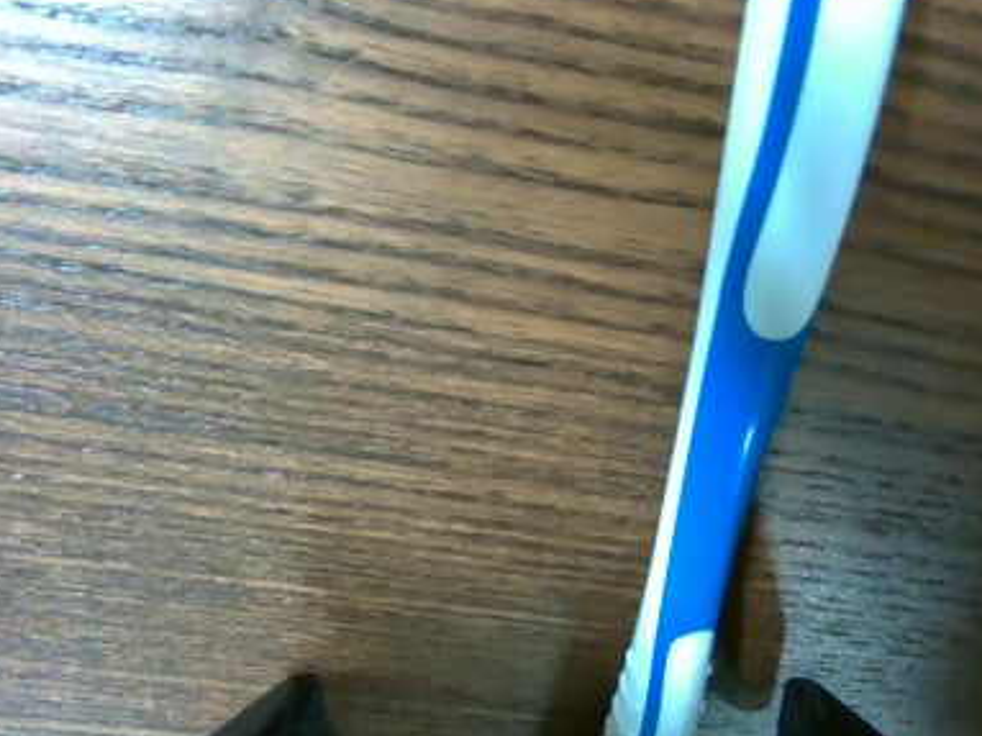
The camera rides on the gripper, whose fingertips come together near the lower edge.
> Lining up with the toothbrush — what's the left/right and up/down move for the gripper?
Roughly 2.0 cm to the right and 7.3 cm up.
> Give the depth of the toothbrush relative to the camera.
Looks like 6.0 cm.
